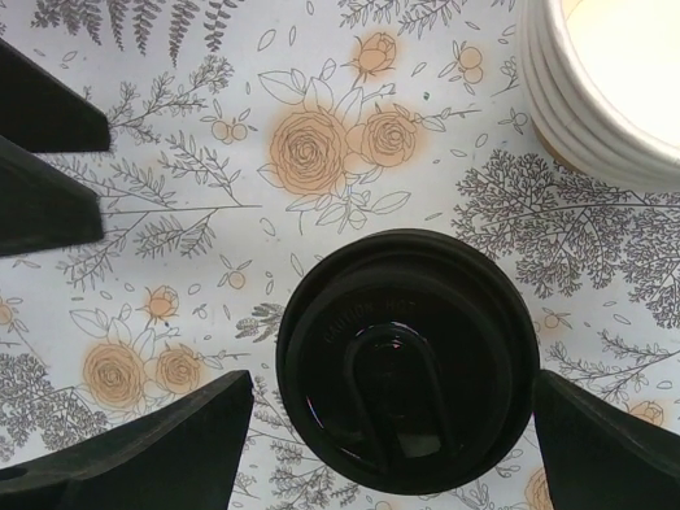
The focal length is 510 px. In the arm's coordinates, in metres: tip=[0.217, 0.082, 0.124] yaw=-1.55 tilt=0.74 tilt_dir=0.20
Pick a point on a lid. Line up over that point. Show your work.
Lid: at (408, 360)
Going straight down, the gripper lands at: (395, 375)
Offset right in the picture: about 0.004 m
Offset up in the picture: about 0.005 m
Picture right, in the arm's axes = (cos(yaw), sin(yaw)) = (cos(-1.55), sin(-1.55)) = (0.021, -1.000)
Picture up, in the arm's axes = (-sin(yaw), cos(yaw)) = (1.000, 0.021)
Move = offset right * picture right + offset up * picture up = 0.004 * (0.021, -1.000) + 0.005 * (1.000, 0.021) = (0.005, -0.004) m
New position = tip + move = (0.217, 0.082) + (0.005, -0.004) = (0.222, 0.078) m
Length of the move = sqrt(0.005^2 + (-0.004)^2) = 0.006 m
Lined up to begin with (within 0.02 m)? 0.006 < 0.02, so yes
